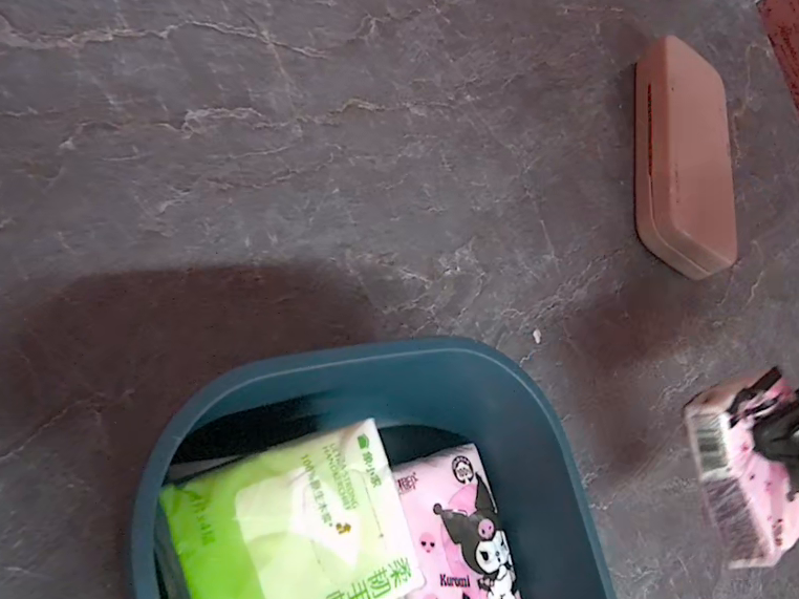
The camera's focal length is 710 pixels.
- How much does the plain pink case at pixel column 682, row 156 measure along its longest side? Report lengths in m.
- approx. 0.168m
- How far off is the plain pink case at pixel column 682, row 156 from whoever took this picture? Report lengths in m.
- approx. 0.466m
